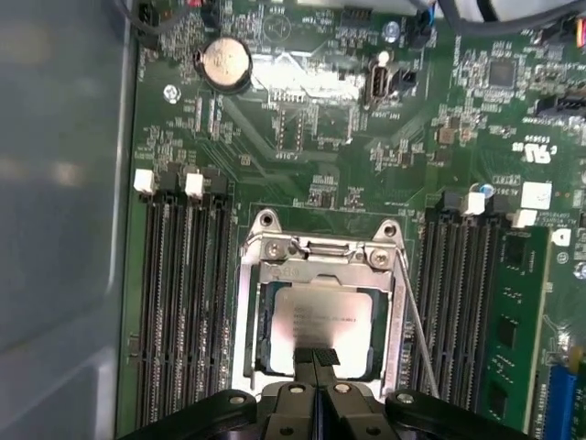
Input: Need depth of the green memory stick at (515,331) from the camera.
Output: Its depth is about 14.7 centimeters.
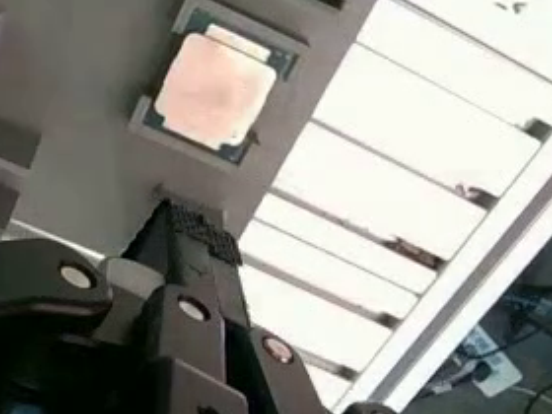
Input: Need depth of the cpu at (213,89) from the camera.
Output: Its depth is about 33.9 centimeters.
